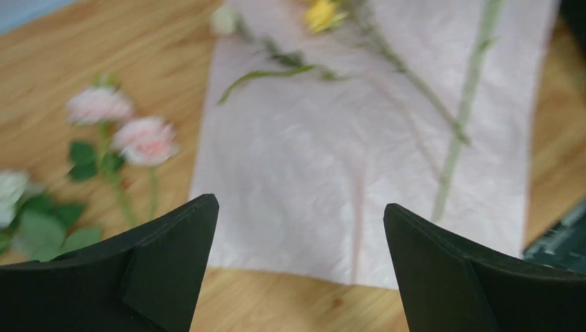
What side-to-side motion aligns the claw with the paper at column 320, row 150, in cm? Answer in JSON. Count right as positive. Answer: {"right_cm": 2.9}
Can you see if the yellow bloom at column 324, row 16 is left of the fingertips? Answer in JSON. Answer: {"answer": false}
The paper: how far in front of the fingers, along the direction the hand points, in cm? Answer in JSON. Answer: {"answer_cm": 22.7}
